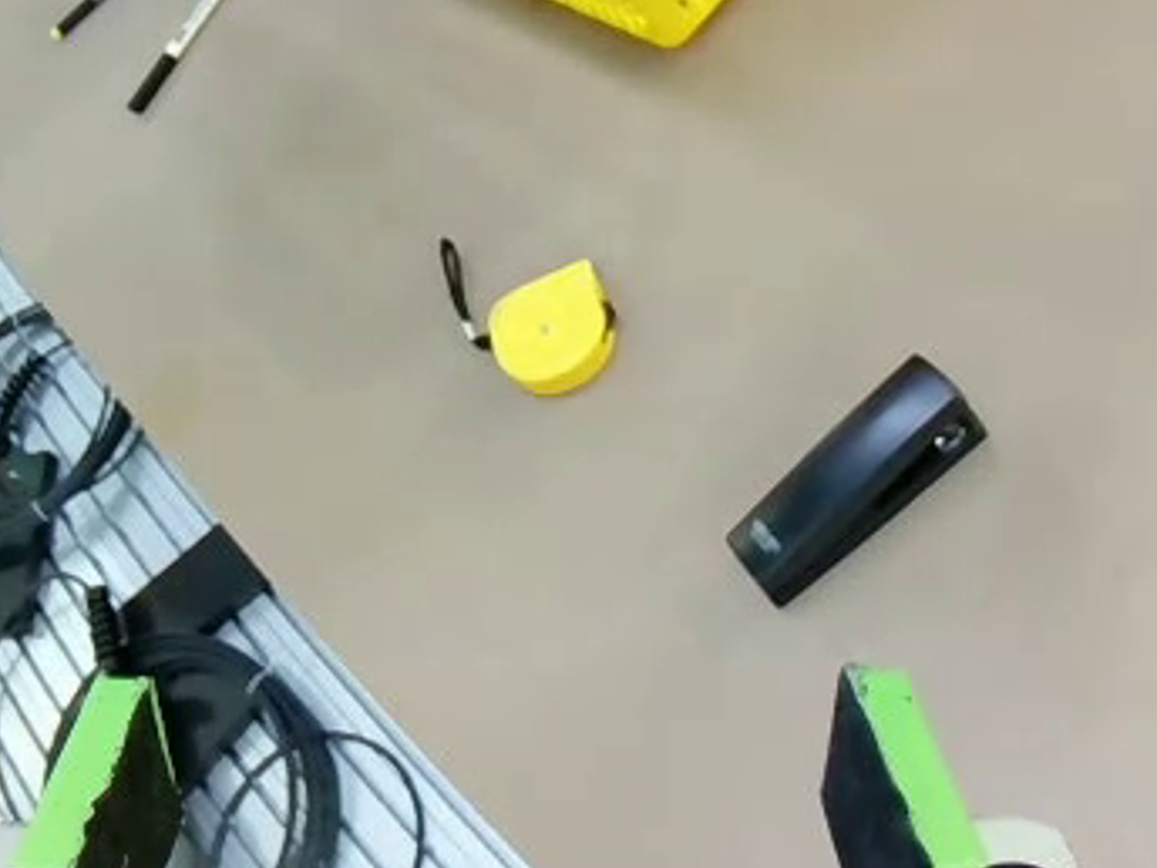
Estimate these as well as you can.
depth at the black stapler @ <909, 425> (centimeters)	46.7
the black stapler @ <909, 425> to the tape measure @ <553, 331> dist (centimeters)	18.9
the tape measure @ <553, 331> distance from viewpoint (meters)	0.592
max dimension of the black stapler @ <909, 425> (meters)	0.112
